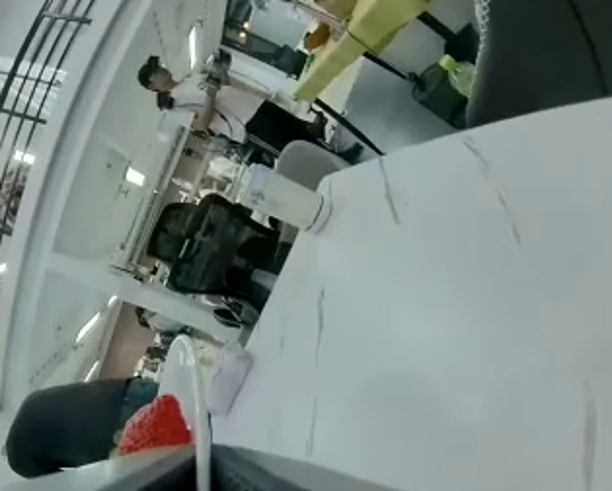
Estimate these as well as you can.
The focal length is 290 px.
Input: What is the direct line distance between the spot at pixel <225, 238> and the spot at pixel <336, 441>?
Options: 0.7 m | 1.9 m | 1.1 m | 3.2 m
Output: 1.1 m
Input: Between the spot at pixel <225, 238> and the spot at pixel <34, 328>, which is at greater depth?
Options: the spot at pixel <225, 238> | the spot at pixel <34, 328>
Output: the spot at pixel <34, 328>
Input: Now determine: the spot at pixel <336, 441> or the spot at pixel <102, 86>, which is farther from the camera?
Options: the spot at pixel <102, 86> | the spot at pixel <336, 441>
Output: the spot at pixel <102, 86>
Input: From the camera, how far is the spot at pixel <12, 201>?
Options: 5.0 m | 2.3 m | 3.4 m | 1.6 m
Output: 2.3 m
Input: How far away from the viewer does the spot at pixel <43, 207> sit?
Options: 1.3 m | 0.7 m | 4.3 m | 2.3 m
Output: 2.3 m
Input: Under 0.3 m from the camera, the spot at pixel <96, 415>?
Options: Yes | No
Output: No
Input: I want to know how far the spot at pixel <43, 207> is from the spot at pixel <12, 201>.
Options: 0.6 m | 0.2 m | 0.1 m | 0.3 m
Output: 0.6 m
